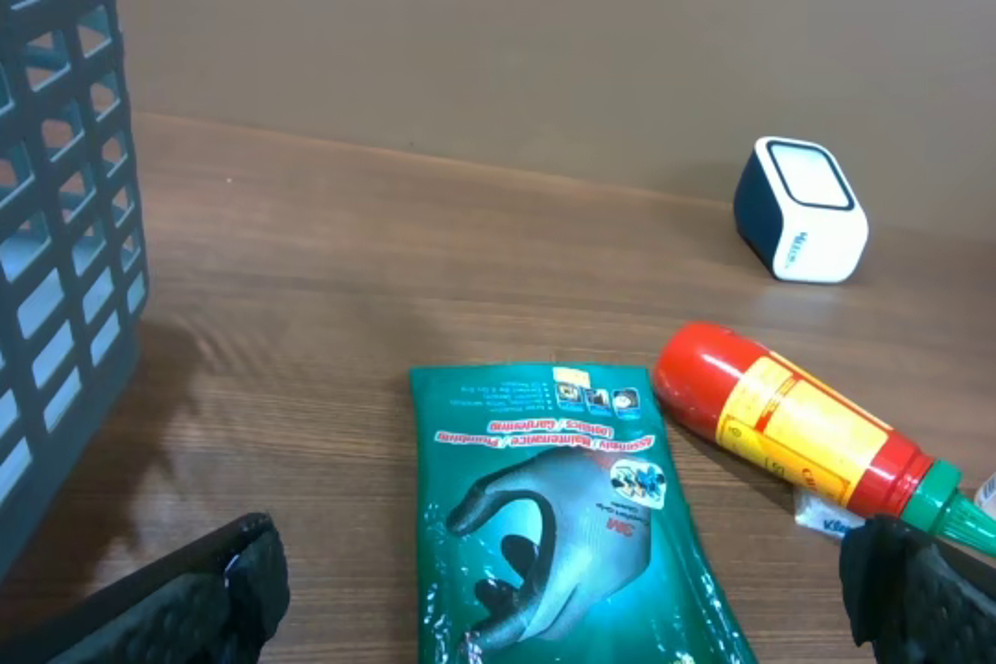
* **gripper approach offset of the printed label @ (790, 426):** 18cm
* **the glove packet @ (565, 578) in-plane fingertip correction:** 0cm left, 12cm down
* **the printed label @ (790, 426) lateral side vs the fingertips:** right
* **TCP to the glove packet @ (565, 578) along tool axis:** 10cm
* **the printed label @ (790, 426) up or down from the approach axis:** down
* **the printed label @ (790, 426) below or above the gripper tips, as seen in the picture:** above
